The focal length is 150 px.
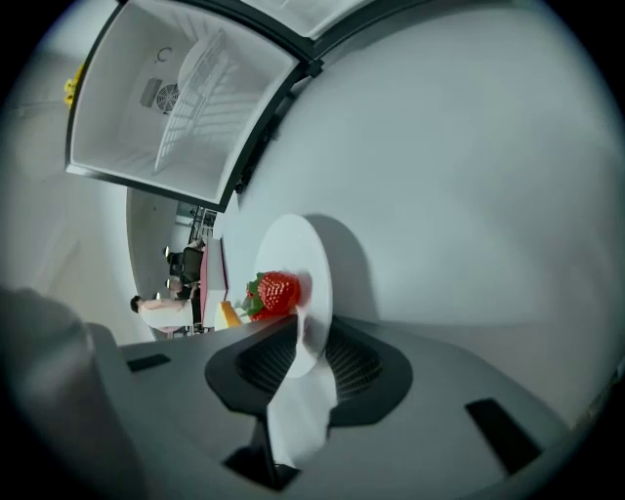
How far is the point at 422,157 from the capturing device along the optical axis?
7.6 centimetres

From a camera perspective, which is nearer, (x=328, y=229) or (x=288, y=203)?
(x=328, y=229)

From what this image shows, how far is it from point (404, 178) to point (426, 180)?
1.5cm

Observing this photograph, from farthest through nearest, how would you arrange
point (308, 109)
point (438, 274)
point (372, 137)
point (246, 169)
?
1. point (246, 169)
2. point (308, 109)
3. point (372, 137)
4. point (438, 274)

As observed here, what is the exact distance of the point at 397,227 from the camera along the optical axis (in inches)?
3.35

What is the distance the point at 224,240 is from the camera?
45.6cm

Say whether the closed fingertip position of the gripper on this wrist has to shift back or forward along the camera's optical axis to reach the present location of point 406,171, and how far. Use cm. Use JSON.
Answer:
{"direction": "back", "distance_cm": 2.3}

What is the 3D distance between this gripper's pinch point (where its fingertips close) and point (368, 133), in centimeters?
16.6

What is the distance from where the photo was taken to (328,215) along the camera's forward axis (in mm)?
131

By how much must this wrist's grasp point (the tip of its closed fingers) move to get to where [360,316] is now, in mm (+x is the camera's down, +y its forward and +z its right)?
(-4, -14, 41)

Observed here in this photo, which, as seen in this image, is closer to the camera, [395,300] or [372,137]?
[395,300]

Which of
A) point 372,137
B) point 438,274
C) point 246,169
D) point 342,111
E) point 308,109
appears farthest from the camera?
point 246,169

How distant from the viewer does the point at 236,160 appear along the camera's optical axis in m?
0.28

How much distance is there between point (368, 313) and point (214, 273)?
397mm

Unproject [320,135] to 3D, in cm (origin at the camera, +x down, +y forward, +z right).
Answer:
(-14.1, 16.1, 1.2)

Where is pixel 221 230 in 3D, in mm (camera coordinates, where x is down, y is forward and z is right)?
(-60, 531, -357)

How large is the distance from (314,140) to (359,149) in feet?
0.28

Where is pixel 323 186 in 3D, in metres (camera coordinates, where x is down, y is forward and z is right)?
(-0.061, 0.142, 0.013)

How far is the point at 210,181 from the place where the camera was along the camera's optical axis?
1.121ft

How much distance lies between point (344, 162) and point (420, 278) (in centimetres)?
11.6

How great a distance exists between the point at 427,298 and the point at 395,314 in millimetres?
21

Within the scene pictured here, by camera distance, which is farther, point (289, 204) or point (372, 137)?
point (289, 204)

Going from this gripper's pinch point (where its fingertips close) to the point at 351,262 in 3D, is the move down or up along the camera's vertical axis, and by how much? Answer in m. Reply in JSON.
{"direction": "up", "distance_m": 0.041}

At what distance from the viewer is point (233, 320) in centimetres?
21.4

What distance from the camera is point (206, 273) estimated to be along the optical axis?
13.14 inches

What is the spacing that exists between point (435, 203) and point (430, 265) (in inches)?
1.42

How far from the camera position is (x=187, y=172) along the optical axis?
312 millimetres
